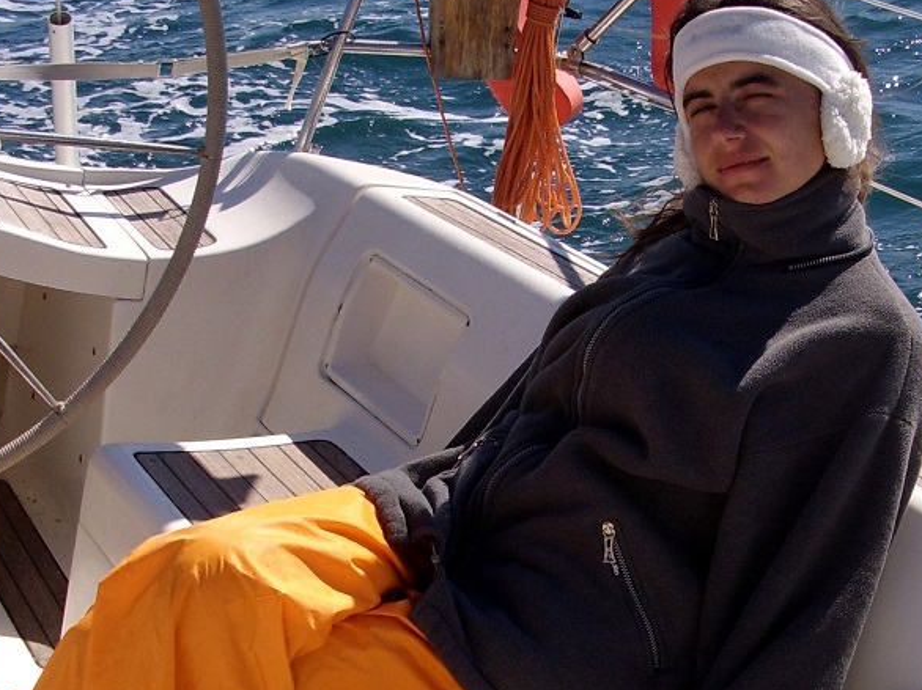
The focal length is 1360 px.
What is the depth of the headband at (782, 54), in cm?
144.0
